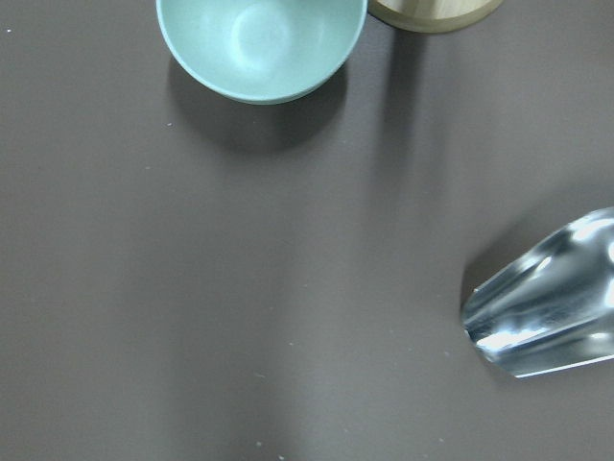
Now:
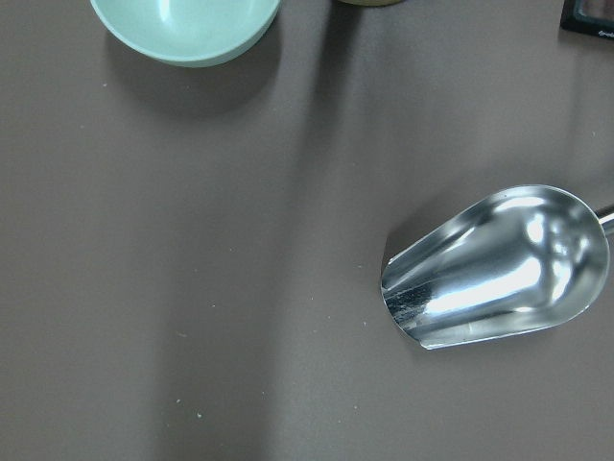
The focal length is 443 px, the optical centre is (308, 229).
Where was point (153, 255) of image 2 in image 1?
[227, 295]
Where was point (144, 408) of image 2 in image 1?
[225, 452]
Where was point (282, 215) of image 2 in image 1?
[356, 248]
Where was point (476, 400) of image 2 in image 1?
[562, 425]
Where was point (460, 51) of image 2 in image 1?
[527, 75]
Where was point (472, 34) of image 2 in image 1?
[537, 57]
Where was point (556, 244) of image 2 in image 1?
out of view
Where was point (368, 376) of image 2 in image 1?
[452, 408]
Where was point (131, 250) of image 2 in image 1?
[205, 290]
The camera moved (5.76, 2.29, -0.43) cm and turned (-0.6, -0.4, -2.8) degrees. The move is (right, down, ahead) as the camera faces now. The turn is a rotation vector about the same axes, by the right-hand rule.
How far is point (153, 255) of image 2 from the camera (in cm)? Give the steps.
Match in image 1: (227, 295)
Lens distortion: small
With the camera's turn undone = (227, 295) rotated by (0.6, 0.4, 2.8) degrees = (227, 286)
Parallax in x = 227 - 153 = 74 px
Pixels from centre = 227 - 308 = -81 px
Depth = (focal length × move right - pixels from centre × move ahead) / parallax = (443 × 5.76 - (-81) × (-0.43)) / 74 = (2551.68 - 34.83) / 74 = 2516.85 / 74 = 34.0 cm
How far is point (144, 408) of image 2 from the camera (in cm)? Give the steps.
Match in image 1: (225, 452)
Lens distortion: small
With the camera's turn undone = (225, 452) rotated by (0.6, 0.4, 2.8) degrees = (218, 442)
Parallax in x = 218 - 144 = 74 px
Pixels from centre = 218 - 308 = -90 px
Depth = (focal length × move right - pixels from centre × move ahead) / parallax = (443 × 5.76 - (-90) × (-0.43)) / 74 = (2551.68 - 38.7) / 74 = 2512.98 / 74 = 34.0 cm
